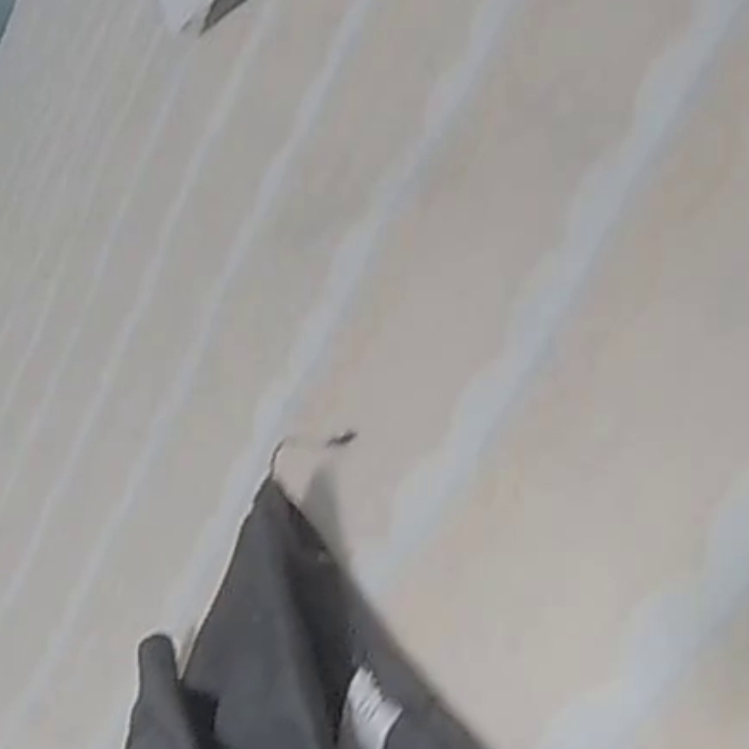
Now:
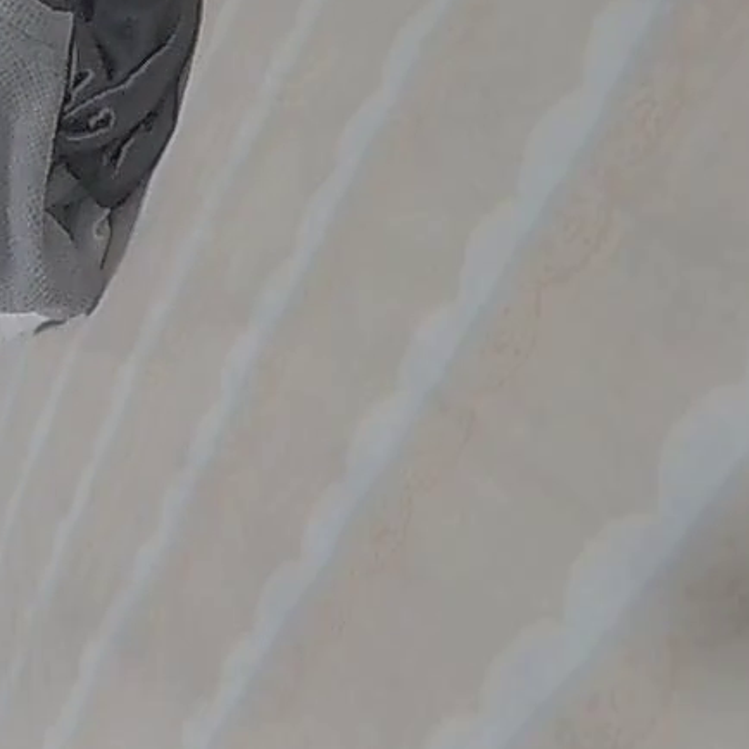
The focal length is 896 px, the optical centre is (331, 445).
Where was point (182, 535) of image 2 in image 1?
[527, 14]
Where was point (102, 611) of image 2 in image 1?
[372, 188]
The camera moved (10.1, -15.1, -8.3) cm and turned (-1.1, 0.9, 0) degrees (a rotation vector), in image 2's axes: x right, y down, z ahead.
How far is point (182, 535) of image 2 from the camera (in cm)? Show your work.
Match in image 1: (527, 14)
Lens distortion: too large to triangulate
Depth: about 30.5 cm
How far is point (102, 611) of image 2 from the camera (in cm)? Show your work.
Match in image 1: (372, 188)
Lens distortion: small
With the camera's turn undone = (372, 188) rotated by (1.1, -0.9, 0) degrees = (358, 169)
Disparity in y = 169 - 611 = -442 px
Pixels from centre = 169 - 445 = -276 px
Depth = (focal length * move down - pixels from centre * move ahead) / disparity = (896 * (-15.1) - (-276) * (-8.3)) / (-442) = (-13529.6 - 2290.8) / (-442) = -15820.4 / (-442) = 35.8 cm
